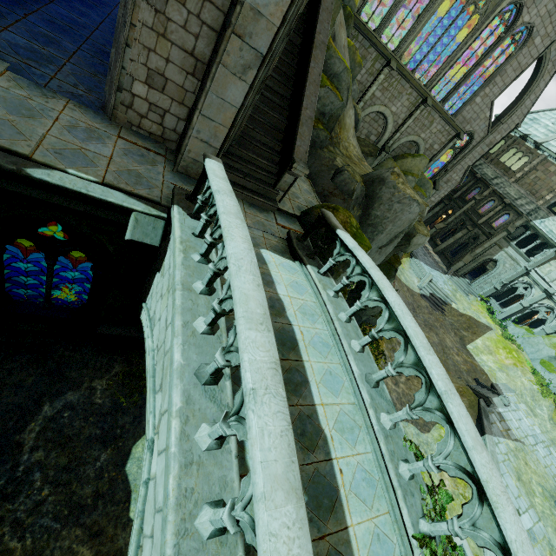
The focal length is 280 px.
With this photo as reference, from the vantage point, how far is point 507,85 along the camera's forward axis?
23.5 metres

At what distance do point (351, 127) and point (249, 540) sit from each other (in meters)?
17.5

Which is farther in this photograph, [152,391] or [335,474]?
[152,391]

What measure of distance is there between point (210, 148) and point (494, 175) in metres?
39.4

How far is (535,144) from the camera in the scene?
30797 mm

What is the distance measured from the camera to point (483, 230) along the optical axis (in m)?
32.0

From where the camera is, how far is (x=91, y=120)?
6324mm

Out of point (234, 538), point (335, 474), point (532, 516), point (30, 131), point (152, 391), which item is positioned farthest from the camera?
point (532, 516)

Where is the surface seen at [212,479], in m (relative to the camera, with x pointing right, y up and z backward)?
(-0.64, -1.98, -2.73)

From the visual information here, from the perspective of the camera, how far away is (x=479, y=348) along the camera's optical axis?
83.1 ft

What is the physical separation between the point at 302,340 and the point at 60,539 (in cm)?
756

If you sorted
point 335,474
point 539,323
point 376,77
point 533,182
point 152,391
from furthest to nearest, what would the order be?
point 539,323
point 533,182
point 376,77
point 152,391
point 335,474

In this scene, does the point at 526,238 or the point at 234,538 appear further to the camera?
the point at 526,238

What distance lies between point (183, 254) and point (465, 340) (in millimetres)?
29207

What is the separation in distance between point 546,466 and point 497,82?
2920 cm

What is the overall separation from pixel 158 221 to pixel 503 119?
3386 cm

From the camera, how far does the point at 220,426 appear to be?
266 cm

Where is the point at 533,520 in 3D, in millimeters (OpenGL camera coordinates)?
(13064, -12399, -14195)

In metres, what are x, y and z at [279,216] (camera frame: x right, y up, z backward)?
(0.04, 1.87, -8.47)

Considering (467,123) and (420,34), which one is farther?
(420,34)

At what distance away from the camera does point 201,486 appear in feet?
8.70

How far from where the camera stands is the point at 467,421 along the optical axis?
370 centimetres

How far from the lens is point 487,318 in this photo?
1173 inches
